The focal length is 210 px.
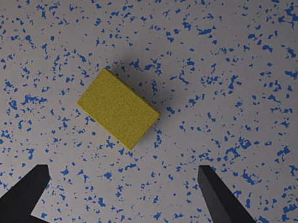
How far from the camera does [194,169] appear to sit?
33.0cm

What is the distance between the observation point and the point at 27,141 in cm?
34.9

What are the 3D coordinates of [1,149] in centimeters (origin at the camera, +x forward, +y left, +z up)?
(35.3, 25.8, -6.7)

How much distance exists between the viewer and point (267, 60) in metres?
0.32

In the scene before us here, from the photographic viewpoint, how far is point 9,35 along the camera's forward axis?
34.7cm

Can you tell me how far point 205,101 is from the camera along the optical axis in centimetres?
32.6

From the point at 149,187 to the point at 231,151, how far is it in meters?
0.14

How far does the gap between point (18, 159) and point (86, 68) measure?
197 millimetres

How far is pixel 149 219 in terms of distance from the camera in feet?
1.10

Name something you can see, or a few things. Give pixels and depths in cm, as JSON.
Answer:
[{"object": "sponge", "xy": [118, 108], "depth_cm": 30.6}]

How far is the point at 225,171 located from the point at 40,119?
31.1cm

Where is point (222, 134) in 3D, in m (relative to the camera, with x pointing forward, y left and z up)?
(0.325, -0.110, -0.035)

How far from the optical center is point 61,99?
34.3 centimetres

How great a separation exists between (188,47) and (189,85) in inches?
2.27

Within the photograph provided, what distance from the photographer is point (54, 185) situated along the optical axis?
34.7 cm
